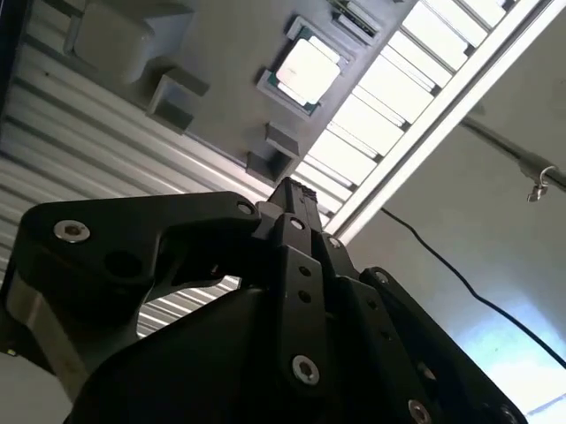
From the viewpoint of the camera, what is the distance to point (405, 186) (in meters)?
1.299

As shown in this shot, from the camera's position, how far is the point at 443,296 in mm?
1631

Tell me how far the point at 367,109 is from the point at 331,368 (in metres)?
0.297

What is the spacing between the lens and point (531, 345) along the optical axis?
1847 millimetres

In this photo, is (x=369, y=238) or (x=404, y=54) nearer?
(x=404, y=54)

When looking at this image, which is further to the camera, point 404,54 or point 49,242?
point 404,54

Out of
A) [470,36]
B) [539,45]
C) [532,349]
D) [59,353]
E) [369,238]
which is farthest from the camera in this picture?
[532,349]

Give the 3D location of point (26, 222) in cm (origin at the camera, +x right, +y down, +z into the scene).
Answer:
(-4.9, 0.2, 6.7)

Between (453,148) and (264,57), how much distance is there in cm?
111.7

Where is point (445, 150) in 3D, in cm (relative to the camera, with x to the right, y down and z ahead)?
(57.4, -21.5, 122.6)

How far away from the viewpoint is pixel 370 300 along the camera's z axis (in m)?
0.091

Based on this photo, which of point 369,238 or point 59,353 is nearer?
point 59,353

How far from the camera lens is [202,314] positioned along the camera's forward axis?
74 mm

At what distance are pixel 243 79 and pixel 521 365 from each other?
235.7 centimetres

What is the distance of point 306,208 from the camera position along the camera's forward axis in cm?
13.9

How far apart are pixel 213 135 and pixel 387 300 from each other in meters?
0.263

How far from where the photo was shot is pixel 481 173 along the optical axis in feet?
4.177

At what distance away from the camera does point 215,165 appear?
35.3 cm

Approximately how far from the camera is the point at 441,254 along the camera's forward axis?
147.7cm

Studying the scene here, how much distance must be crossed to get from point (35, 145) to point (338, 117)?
29.4cm

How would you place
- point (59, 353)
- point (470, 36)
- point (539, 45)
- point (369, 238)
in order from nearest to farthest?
point (59, 353) → point (470, 36) → point (539, 45) → point (369, 238)

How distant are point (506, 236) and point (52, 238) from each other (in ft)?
5.487

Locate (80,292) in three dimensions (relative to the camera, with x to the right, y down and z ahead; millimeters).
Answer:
(-37, 15, 64)
